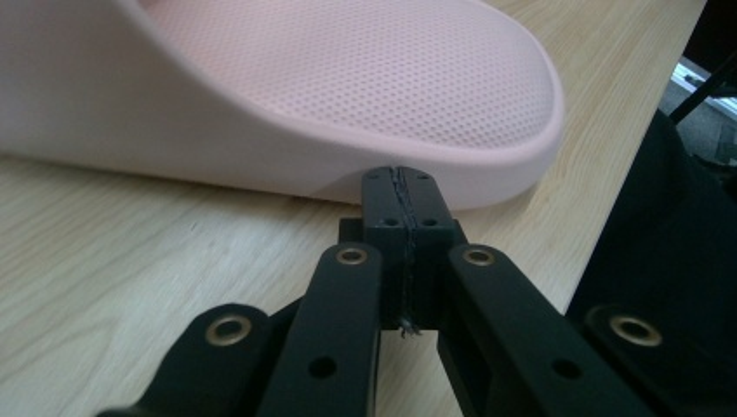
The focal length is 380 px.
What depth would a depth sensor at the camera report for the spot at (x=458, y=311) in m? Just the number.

0.075

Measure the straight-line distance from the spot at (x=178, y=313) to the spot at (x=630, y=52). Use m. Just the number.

0.242

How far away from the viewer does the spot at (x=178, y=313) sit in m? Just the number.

0.098

